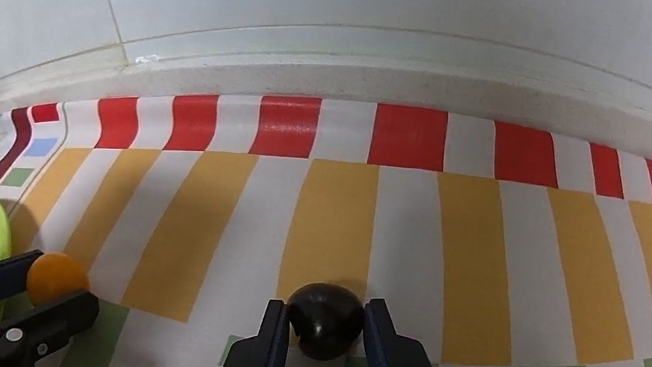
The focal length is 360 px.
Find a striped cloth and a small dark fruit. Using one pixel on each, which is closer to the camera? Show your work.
Striped cloth: at (604, 279), depth ~ 14.2 cm
Small dark fruit: at (325, 313), depth ~ 11.5 cm
Comparison: 11.5 < 14.2
Closer: small dark fruit
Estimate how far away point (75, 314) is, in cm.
11.7
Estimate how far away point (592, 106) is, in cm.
17.7
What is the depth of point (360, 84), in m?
0.20
